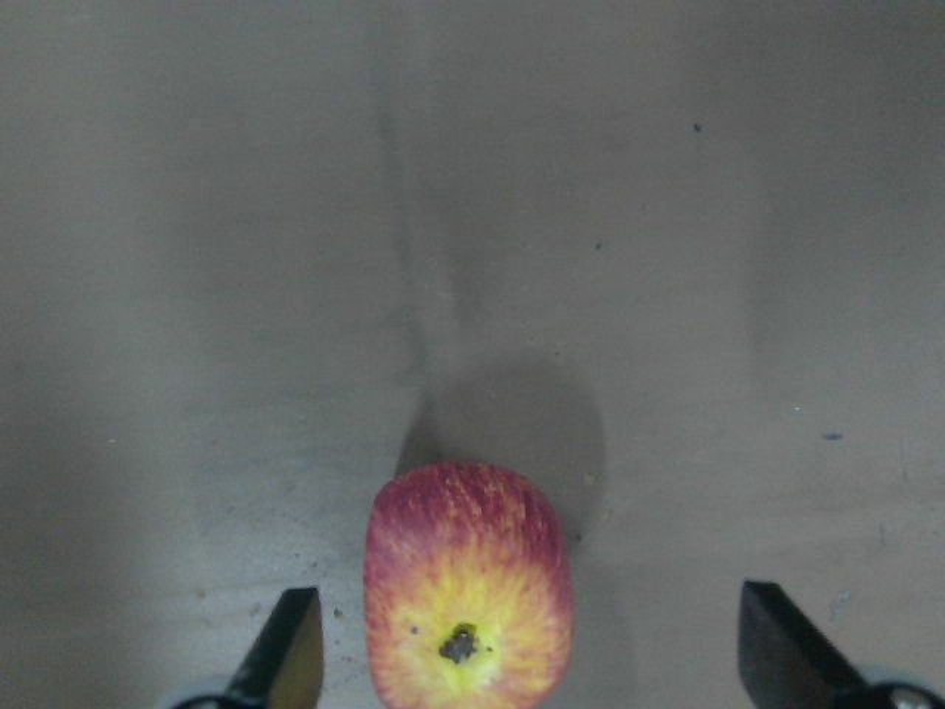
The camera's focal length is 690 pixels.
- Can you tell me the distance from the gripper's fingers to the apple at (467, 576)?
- Around 0.7 in to the apple at (467, 576).
